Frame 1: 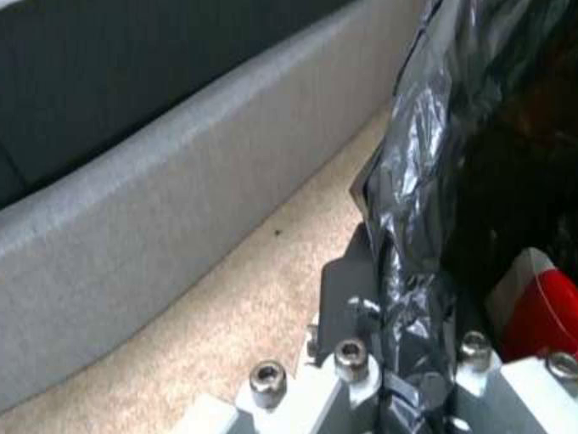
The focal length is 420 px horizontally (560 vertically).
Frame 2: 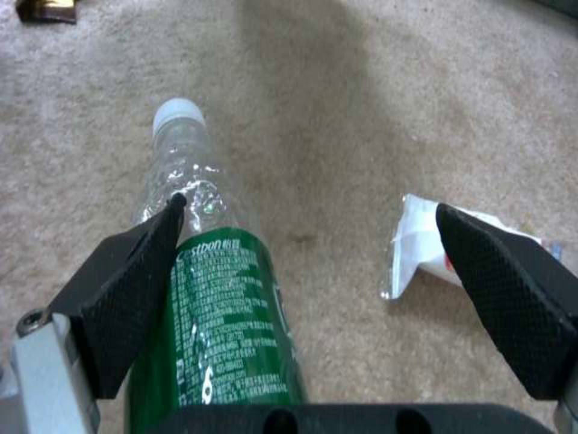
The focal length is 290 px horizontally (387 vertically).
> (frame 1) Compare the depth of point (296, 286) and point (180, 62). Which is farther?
Point (296, 286)
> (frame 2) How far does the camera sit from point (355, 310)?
6.8 in
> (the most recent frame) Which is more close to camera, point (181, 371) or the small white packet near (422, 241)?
Point (181, 371)
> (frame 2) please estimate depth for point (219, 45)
10.8 in
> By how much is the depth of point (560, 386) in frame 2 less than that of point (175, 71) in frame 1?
16.0 in
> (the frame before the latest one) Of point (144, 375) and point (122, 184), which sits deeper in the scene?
Point (144, 375)
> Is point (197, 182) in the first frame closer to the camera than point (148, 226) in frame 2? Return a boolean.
False
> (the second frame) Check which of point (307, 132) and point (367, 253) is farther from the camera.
Point (307, 132)
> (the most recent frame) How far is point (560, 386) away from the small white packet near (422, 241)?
4.8 in
